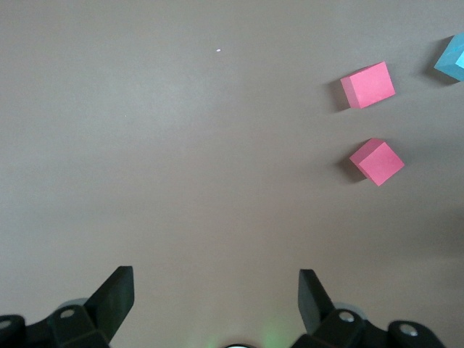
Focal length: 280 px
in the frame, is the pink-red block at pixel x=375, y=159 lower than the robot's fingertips no
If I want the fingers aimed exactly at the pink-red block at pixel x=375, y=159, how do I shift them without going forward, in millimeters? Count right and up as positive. [268, 63]
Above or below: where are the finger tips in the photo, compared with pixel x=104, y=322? above
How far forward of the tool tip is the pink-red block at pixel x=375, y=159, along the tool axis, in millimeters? 352
